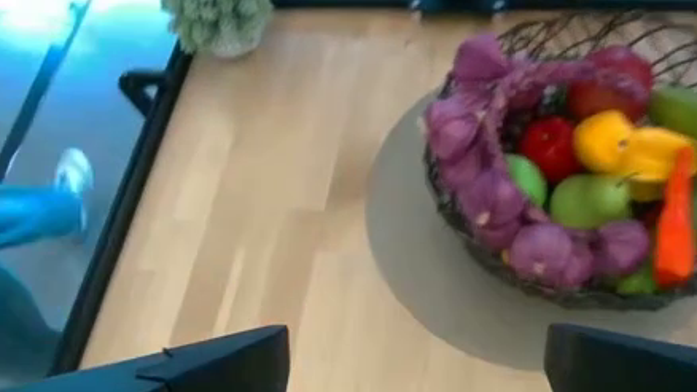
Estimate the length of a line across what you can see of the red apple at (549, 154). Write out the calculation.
Real size ≈ 6.7 cm
Edges: (542, 117), (556, 183)
Size in pixels = √((556 - 542)² + (183 - 117)²) = 67 px
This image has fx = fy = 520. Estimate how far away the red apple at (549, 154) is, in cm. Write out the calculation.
Depth = focal length × real size / size in pixels = 520 × 6.7 / 67 = 52.0 cm
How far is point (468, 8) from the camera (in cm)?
66.9
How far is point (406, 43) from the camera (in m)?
0.679
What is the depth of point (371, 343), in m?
0.518
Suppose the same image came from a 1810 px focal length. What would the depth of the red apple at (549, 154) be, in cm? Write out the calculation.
Depth = focal length × real size / size in pixels = 1810 × 6.7 / 67 = 181.0 cm
